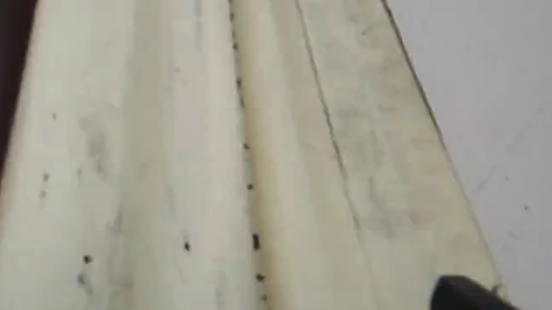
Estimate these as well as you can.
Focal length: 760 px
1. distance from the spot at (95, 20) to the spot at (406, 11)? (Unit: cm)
around 7.7 cm
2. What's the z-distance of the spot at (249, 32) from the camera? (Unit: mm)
around 172 mm
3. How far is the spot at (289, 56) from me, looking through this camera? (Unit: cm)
around 17.4 cm
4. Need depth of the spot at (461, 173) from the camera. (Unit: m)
around 0.181 m
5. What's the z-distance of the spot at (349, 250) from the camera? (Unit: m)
around 0.163 m
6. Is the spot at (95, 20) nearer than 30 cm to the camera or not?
yes
